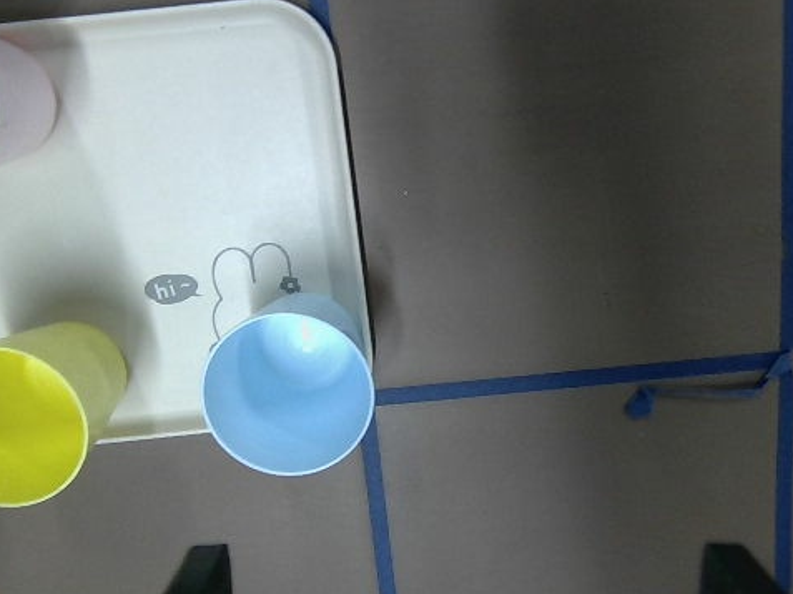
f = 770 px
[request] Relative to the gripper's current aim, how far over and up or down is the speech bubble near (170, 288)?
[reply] Left 13cm; up 3cm.
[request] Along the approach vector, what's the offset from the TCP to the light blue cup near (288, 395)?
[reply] 20cm.
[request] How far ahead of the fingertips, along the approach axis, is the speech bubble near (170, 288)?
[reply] 21cm.
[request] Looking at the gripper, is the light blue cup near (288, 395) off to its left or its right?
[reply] Left.
